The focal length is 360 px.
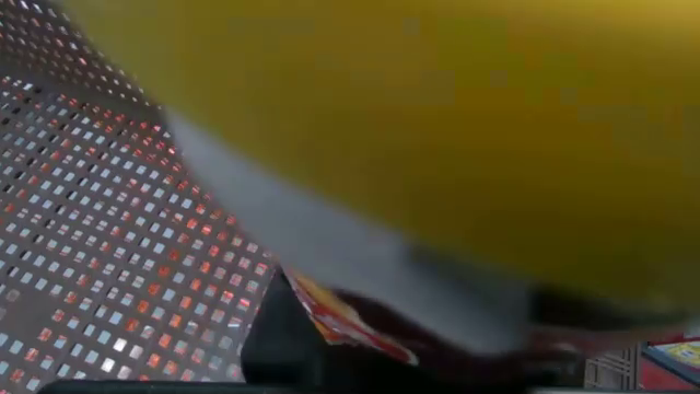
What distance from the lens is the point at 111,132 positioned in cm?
25.8

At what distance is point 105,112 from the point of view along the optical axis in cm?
26.5

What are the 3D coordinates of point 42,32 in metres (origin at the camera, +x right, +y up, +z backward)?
(-0.225, 0.124, -0.259)

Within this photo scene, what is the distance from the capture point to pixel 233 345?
0.651 feet

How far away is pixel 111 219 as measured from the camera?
0.231m

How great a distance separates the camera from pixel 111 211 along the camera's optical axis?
0.234 meters

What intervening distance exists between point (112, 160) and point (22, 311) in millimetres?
105

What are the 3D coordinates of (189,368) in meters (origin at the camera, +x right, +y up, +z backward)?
(-0.087, -0.090, -0.193)

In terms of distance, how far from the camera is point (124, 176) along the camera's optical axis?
0.243 metres

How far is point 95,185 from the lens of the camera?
0.792 ft

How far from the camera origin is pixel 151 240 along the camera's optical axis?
0.225m

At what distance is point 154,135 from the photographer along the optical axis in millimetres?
257

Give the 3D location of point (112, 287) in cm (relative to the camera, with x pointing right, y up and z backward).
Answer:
(-14.3, -5.1, -21.3)
